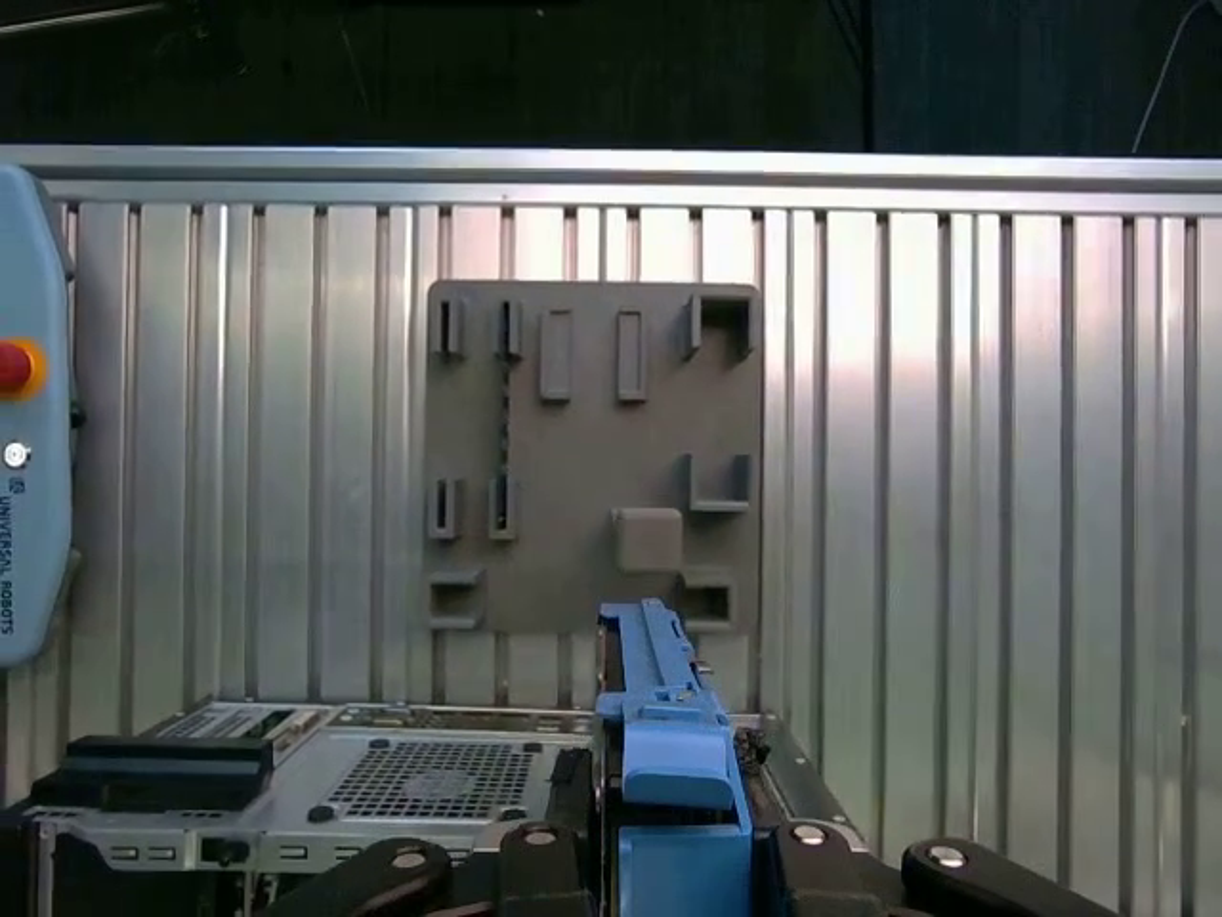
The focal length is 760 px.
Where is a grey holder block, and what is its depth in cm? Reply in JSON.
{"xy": [646, 533], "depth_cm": 33.0}
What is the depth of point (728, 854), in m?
0.116
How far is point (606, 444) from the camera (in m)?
0.465
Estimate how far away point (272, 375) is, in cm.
47.4
